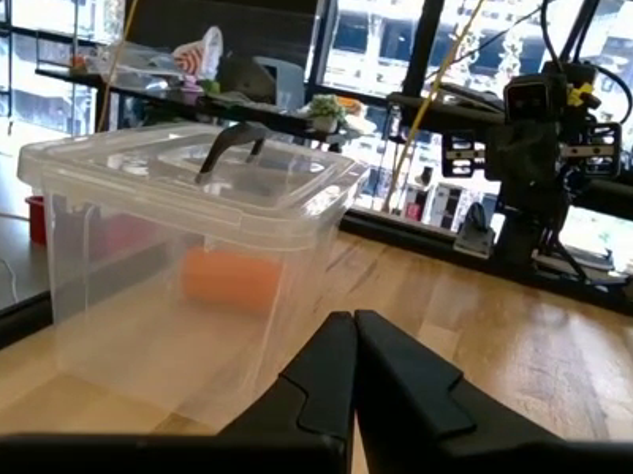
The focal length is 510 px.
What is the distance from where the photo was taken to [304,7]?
2.56 meters

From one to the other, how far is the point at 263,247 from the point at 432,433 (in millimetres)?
225

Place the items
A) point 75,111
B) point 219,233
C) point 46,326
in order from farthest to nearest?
point 75,111 > point 46,326 > point 219,233

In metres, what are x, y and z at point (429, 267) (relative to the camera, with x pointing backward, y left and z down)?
(-0.730, -0.158, 0.044)

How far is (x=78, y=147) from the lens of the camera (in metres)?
0.32

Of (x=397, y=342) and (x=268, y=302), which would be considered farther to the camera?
(x=268, y=302)

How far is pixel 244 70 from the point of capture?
235.4 centimetres

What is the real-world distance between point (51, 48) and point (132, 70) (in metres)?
1.49

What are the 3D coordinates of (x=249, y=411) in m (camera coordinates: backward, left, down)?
(-0.063, 0.008, 0.022)

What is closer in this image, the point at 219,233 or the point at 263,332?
the point at 219,233

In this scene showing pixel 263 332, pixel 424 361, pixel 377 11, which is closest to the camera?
pixel 424 361

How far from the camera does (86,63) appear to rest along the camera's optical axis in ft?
9.41

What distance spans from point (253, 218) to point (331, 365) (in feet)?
0.68

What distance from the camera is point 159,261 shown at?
1.020 feet

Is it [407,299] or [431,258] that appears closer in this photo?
[407,299]

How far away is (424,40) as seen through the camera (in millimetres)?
1162

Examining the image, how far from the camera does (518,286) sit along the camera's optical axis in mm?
734

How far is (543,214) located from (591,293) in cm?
13.5

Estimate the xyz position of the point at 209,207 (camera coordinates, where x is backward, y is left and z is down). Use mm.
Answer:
(-281, 59, -16)

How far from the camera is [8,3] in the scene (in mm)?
3595

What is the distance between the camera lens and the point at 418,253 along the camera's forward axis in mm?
790

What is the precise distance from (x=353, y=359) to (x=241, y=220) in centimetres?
20.6

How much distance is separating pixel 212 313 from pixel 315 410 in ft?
0.89
